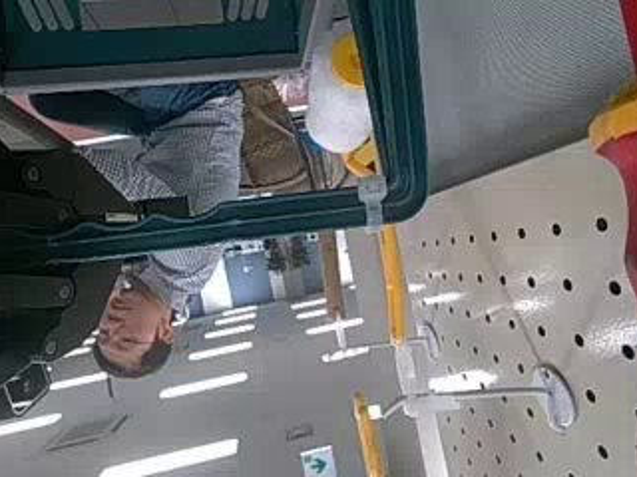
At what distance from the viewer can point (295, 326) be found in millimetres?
4078

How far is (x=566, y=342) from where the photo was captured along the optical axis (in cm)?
23.1

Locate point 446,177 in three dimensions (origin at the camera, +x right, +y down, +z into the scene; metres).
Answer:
(0.116, -0.055, 0.393)

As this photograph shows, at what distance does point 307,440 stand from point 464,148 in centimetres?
311.0

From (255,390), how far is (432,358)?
3.381m

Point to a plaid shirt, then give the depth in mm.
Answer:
(186, 169), 1167 mm

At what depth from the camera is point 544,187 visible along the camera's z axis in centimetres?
22.7

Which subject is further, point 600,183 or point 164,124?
point 164,124

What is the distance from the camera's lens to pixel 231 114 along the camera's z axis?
121.5 cm

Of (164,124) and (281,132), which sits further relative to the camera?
(281,132)

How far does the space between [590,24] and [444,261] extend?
0.193m

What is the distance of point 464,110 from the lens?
1.121ft

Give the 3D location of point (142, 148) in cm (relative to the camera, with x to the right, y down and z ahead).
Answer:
(-51.5, -26.5, 125.5)

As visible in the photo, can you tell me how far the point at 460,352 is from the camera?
36.1 centimetres

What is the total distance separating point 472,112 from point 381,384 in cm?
316.6

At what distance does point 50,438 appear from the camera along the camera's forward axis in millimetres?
3667

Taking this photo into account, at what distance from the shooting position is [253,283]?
16.067 ft

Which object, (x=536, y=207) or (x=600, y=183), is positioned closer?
(x=600, y=183)
